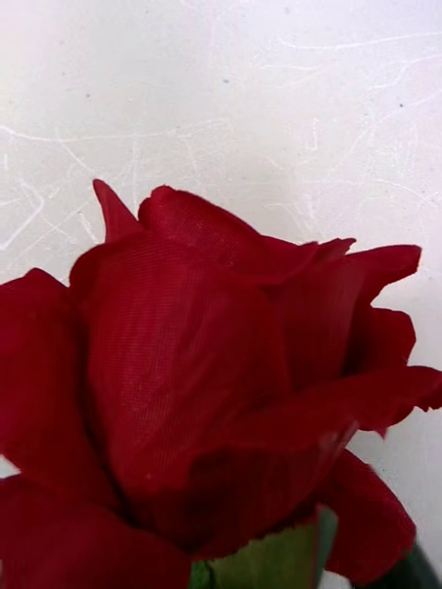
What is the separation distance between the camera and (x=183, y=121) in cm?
11.4

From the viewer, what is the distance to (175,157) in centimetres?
11.3

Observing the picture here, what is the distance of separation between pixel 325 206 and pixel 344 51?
0.177ft

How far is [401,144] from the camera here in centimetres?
11.8

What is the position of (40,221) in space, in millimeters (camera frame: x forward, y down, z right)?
(109, -22, -54)

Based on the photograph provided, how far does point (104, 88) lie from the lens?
0.370ft

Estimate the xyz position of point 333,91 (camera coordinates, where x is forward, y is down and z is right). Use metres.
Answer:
(0.118, -0.067, 0.038)

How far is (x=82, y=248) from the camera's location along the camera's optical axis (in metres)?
0.109

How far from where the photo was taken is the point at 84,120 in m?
0.112

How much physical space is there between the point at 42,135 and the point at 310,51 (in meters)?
0.091

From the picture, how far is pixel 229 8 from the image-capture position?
117 millimetres

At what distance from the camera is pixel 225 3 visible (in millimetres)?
117

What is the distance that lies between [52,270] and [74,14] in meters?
0.083

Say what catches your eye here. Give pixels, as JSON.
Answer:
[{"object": "red flower", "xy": [212, 386]}]
